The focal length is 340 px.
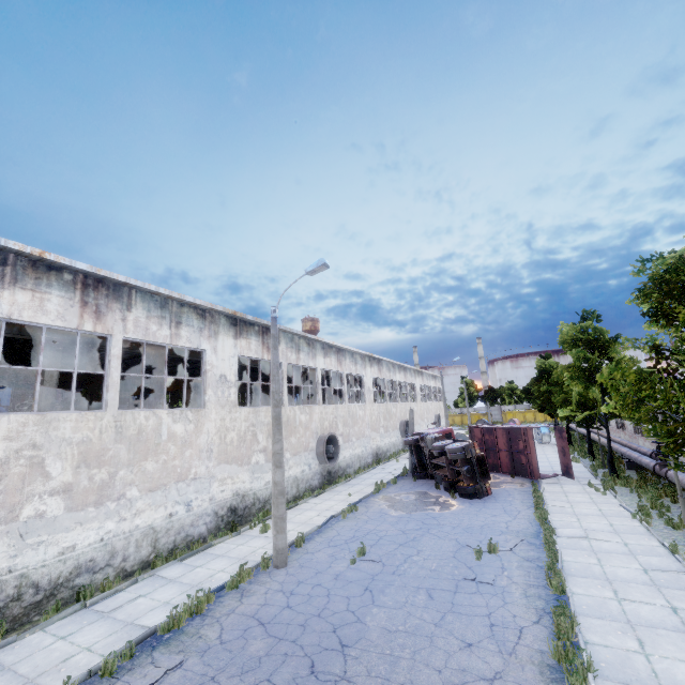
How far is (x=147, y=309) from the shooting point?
521 inches

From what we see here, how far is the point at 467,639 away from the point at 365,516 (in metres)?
9.13

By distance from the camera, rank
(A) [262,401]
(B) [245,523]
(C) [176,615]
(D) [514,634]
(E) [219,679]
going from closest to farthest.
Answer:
(E) [219,679] < (D) [514,634] < (C) [176,615] < (B) [245,523] < (A) [262,401]

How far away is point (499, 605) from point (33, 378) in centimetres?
2768

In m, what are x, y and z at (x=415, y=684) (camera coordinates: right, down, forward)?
(1.32, 6.17, 6.18)

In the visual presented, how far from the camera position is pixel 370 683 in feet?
20.6

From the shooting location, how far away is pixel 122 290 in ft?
40.9

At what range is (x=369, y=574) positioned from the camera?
1041 cm

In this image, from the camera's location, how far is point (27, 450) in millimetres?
9445

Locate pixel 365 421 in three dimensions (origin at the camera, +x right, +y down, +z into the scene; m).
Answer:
(2.03, 6.94, 30.20)

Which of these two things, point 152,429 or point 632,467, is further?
point 632,467

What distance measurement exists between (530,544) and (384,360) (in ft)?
82.3

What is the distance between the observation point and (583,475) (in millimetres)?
21344

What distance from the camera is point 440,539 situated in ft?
41.7

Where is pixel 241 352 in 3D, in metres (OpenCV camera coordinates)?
(-5.17, 0.52, 17.52)

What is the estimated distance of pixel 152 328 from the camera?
13312mm

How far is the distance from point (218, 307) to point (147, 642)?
38.9ft

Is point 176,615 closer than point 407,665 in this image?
No

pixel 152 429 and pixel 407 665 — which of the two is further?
pixel 152 429

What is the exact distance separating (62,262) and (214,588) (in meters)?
10.7

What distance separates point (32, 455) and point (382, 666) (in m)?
10.3

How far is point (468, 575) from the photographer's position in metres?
9.96

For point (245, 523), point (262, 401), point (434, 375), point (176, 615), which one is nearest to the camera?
point (176, 615)
